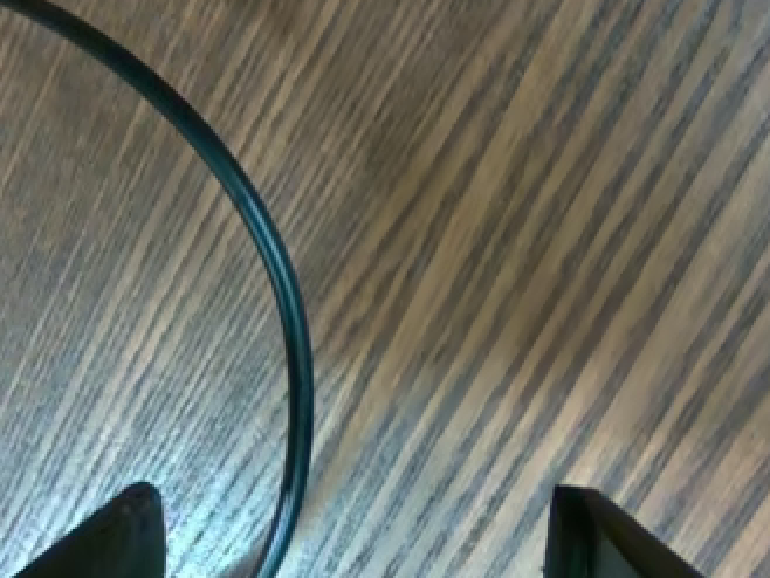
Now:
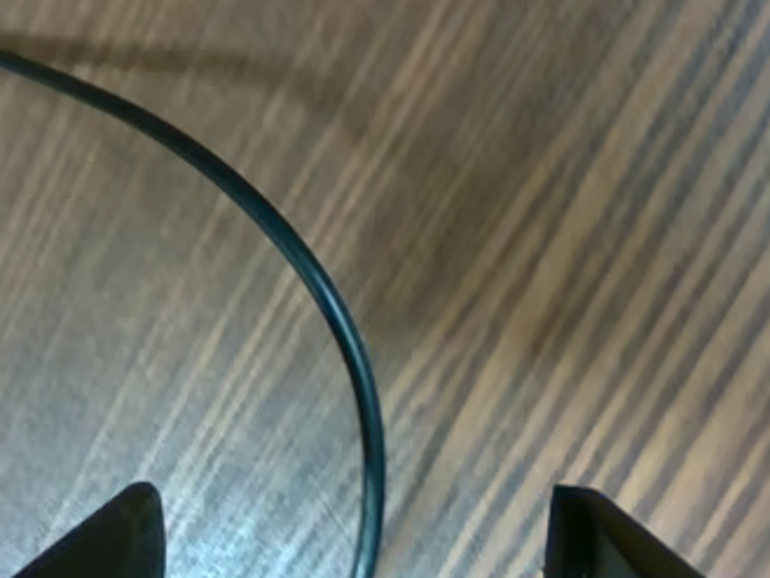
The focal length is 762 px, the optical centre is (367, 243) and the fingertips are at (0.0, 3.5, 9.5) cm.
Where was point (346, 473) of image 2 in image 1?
[280, 395]
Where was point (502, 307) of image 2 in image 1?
[438, 215]
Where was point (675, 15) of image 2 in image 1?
out of view
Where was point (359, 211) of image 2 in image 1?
[287, 114]
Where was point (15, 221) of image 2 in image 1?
out of view
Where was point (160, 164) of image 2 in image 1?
[74, 68]
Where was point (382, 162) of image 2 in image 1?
[310, 60]
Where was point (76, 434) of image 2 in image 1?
out of view
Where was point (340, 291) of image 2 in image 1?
[269, 205]
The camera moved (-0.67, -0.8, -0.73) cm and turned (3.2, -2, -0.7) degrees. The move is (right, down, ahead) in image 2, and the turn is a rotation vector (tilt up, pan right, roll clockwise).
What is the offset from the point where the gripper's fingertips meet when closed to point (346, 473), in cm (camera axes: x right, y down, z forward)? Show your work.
In image 1: (280, 395)
Lens distortion: small
Corrected for the turn = (280, 395) rotated by (-3.2, 2, 0.7) degrees = (304, 438)
Parallax in x = 304 - 346 = -42 px
Pixels from centre = 304 - 367 = -63 px
Depth = (focal length * move right - pixels from centre * move ahead) / parallax = (762 * (-0.67) - (-63) * (-0.73)) / (-42) = (-510.54 - 45.99) / (-42) = -556.53 / (-42) = 13.3 cm
Right of the camera = (x - centre x) * depth / focal length = (346 - 367) * 13.3 / 762 = -0.4 cm
Down from the camera = (y - centre y) * depth / focal length = (473 - 243) * 13.3 / 762 = 4.0 cm
Offset = (right, down, depth) - fingertips = (-0.4, 4.0, 13.3) - (0.0, 3.5, 9.5) = (-0.4, 0.5, 3.8) cm
Would closing now pinch that exact spot? no
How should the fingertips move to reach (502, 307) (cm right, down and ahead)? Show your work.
In image 1: (438, 215)
Lens distortion: small
Corrected for the turn = (438, 215) rotated by (-3.2, 2, 0.7) degrees = (465, 259)
Parallax in y = 259 - 307 = -48 px
Pixels from centre = 259 - 243 = 16 px
Depth = (focal length * move down - pixels from centre * move ahead) / parallax = (762 * (-0.8) - 16 * (-0.73)) / (-48) = (-609.6 - (-11.68)) / (-48) = -597.92 / (-48) = 12.5 cm
Right of the camera = (x - centre x) * depth / focal length = (502 - 367) * 12.5 / 762 = 2.2 cm
Down from the camera = (y - centre y) * depth / focal length = (307 - 243) * 12.5 / 762 = 1.0 cm
Offset = (right, down, depth) - fingertips = (2.2, 1.0, 12.5) - (0.0, 3.5, 9.5) = (2.2, -2.5, 3.0) cm
Would closing now pinch that exact spot? no
